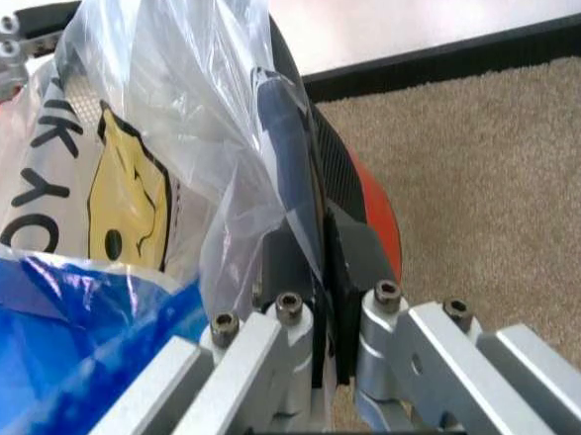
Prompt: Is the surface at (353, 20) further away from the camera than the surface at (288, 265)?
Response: Yes

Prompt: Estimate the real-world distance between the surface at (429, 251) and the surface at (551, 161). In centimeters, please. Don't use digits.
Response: Sixteen centimetres

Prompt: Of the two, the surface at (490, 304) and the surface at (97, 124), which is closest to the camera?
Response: The surface at (97, 124)

